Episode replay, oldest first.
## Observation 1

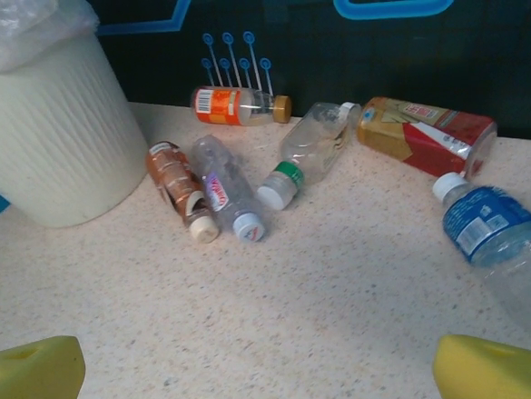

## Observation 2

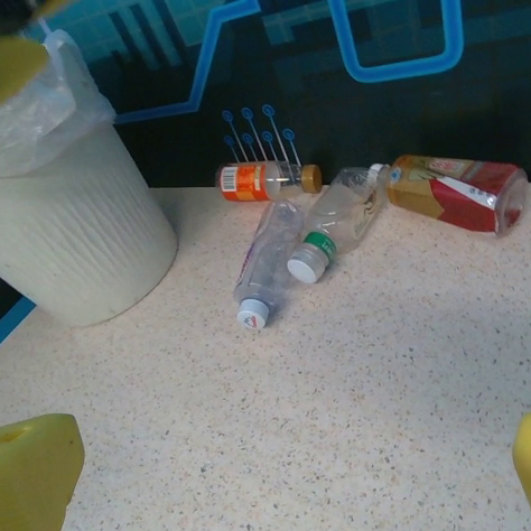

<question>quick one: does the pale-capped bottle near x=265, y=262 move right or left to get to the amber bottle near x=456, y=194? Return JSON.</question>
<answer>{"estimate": "right"}</answer>
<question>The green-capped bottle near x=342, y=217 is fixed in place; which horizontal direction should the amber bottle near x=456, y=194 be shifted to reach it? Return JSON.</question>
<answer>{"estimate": "left"}</answer>
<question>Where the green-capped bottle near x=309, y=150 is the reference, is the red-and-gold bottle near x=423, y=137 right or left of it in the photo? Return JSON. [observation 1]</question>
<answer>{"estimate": "right"}</answer>
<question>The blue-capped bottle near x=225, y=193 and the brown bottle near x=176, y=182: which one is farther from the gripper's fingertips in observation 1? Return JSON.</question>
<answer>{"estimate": "brown bottle"}</answer>
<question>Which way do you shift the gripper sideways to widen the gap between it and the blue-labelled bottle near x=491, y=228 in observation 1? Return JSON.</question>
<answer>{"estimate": "left"}</answer>
